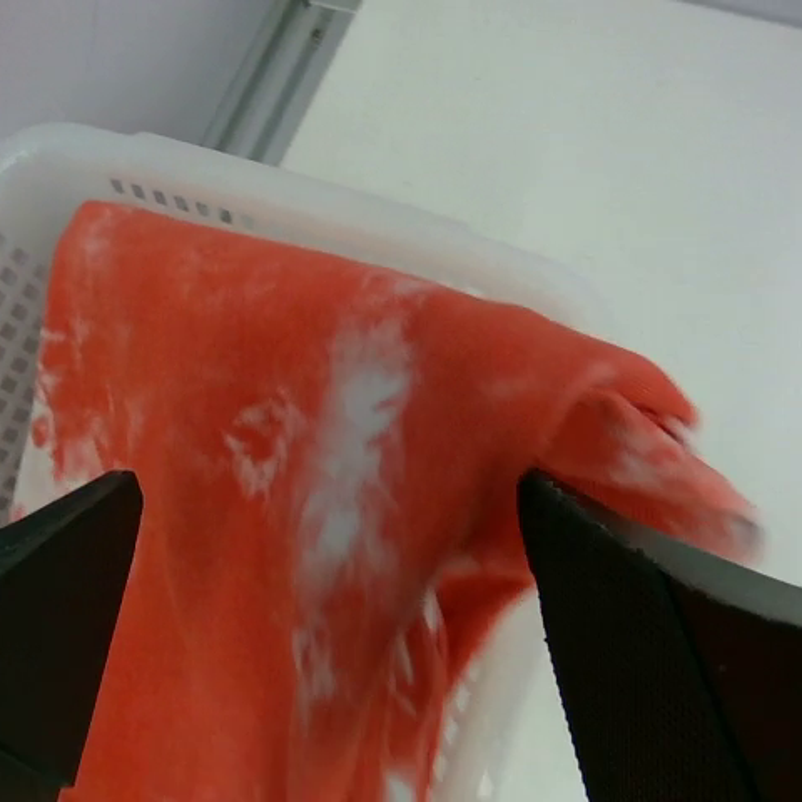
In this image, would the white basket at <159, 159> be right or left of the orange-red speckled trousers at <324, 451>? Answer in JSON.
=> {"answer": "left"}
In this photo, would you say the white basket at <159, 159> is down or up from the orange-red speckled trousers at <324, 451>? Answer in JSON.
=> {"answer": "up"}
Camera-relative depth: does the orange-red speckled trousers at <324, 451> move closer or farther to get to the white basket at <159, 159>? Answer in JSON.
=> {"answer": "farther"}
